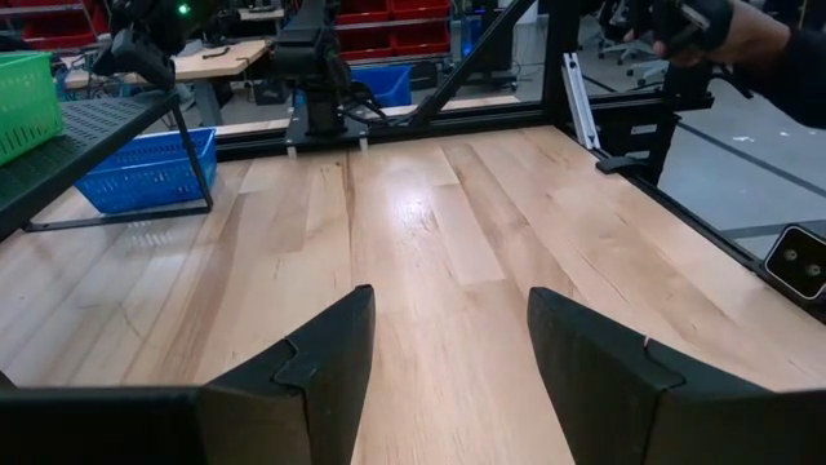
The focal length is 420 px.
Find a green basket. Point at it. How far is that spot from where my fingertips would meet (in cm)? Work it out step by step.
Where the fingertips would meet: at (455, 309), depth ≈ 11.0 cm
Green basket: at (30, 109), depth ≈ 29.4 cm
Forward = object depth − fingertip depth = 29.4 − 11.0 = 18.4 cm
Right of the fingertips ≈ -28.5 cm
Down from the fingertips ≈ -10.9 cm
Total distance = √(forward² + right² + down²) = √(18.4² + (-28.5)² + (-10.9)²) = 35.6 cm
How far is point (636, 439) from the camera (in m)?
0.063
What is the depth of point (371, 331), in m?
0.100
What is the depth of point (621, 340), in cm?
7.4
